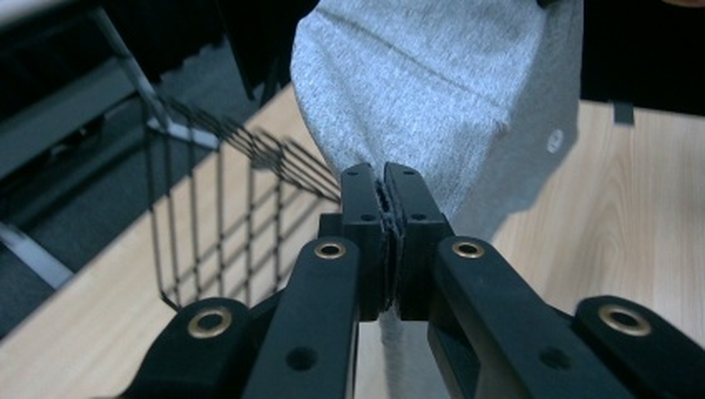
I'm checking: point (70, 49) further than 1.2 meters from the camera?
Yes

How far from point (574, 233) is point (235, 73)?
2.12 meters

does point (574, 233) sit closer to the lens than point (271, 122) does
Yes

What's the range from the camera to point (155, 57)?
2.13 meters

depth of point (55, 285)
1.18 meters

